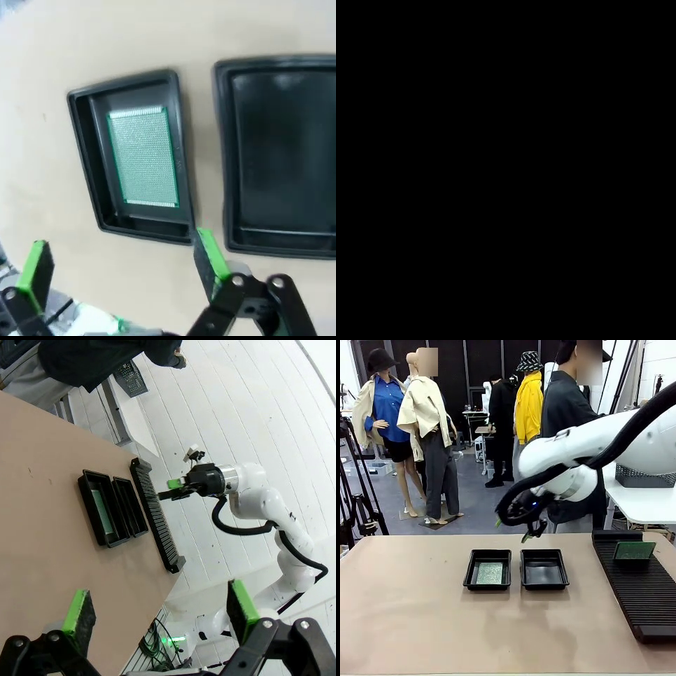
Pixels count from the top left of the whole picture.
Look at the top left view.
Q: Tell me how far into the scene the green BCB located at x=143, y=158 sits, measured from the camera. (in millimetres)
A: 300 millimetres
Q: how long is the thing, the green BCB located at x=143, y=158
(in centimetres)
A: 12.2 centimetres
